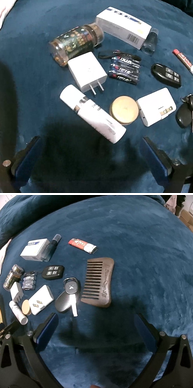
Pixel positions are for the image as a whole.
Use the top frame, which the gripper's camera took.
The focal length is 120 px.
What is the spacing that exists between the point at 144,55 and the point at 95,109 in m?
0.154

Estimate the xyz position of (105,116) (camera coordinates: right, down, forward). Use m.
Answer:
(0.011, 0.024, 0.141)

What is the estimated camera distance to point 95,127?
5.53 inches

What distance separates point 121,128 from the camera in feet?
0.450

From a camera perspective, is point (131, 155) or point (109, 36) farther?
point (109, 36)

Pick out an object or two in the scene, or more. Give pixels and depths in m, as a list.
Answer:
- white box (122, 26): 0.195 m
- round tan-lidded tin (124, 110): 0.156 m
- dark blue plush cushion (39, 39): 0.203 m
- white tube (92, 116): 0.140 m
- white plug adapter (156, 106): 0.159 m
- toppled patterned jar (77, 43): 0.156 m

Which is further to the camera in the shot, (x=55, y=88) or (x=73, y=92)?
(x=55, y=88)

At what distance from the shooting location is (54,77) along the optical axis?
174 mm

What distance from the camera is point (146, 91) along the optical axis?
7.14 inches

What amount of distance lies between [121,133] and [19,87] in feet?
0.546

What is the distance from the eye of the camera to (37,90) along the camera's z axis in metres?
0.163

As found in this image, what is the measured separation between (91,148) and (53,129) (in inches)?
2.18

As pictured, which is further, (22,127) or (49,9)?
(49,9)

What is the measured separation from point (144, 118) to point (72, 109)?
10.1 centimetres

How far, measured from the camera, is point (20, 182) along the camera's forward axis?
0.052 m

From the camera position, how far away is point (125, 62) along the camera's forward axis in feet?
0.601

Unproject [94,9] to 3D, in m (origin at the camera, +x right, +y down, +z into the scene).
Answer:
(-0.002, -0.236, 0.262)

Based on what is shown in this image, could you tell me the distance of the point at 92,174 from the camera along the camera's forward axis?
0.423ft
